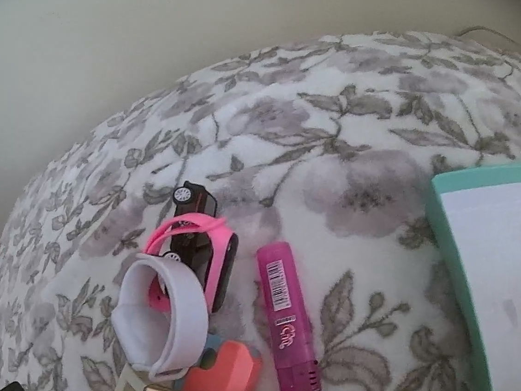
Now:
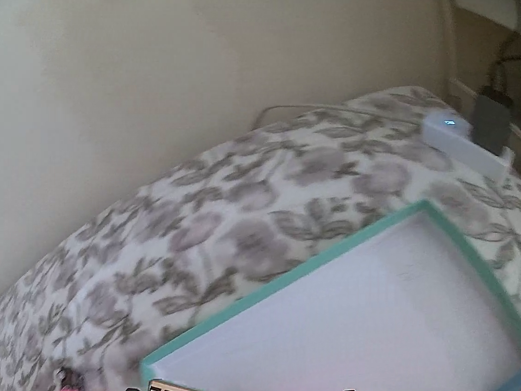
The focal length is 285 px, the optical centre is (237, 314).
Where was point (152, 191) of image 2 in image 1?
[345, 40]
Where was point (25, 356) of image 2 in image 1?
[88, 199]
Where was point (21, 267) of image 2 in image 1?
[106, 111]
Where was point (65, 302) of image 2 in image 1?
[185, 125]
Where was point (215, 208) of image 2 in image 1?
[455, 74]
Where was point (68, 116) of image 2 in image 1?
out of view
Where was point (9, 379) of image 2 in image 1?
[53, 234]
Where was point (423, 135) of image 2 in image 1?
out of view
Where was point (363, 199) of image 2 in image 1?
out of view
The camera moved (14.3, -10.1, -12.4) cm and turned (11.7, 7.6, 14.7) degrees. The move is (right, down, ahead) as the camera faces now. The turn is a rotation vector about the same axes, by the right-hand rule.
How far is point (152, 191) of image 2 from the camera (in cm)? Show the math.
Same point in image 1: (345, 40)
Lens distortion: too large to triangulate
Depth ≈ 38.5 cm
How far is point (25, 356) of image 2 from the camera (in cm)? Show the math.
Same point in image 1: (88, 199)
Lens distortion: too large to triangulate
Depth ≈ 40.2 cm
